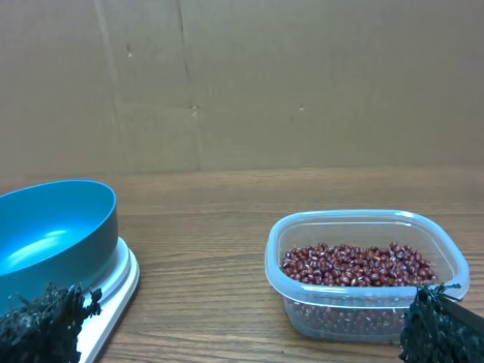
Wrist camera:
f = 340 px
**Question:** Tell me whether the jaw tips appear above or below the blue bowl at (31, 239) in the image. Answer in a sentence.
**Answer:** The jaw tips appear below the blue bowl at (31, 239) in the image.

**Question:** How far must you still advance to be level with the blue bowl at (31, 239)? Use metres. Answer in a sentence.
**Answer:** Counting only the direction the gripper points, the blue bowl at (31, 239) is ahead of the jaw tips by 0.247 metres.

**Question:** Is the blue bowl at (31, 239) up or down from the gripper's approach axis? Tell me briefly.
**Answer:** It's down.

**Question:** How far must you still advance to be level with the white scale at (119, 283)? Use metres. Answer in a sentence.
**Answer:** Counting only the direction the gripper points, the white scale at (119, 283) is ahead of the jaw tips by 0.189 metres.

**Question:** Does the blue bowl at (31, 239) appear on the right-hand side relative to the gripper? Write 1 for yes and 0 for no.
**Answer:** 0

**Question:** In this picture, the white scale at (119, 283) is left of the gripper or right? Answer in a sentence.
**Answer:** Relative to the gripper, the white scale at (119, 283) is on the left.

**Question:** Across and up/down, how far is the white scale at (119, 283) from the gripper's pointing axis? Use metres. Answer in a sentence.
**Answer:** It's 0.130 metres left and 0.157 metres down in the gripper's frame.

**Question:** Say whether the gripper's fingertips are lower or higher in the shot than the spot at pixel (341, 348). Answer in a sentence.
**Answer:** The gripper's fingertips are higher in the shot.

